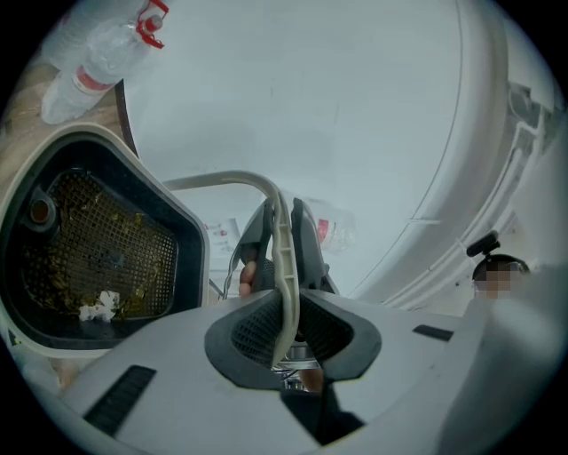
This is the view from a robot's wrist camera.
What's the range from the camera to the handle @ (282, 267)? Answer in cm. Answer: 10.7
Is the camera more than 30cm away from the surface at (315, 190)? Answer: Yes.
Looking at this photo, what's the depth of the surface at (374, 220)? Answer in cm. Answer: 100.7
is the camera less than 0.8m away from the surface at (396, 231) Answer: No.
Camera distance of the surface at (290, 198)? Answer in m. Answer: 0.844
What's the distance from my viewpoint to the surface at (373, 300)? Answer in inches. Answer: 82.9
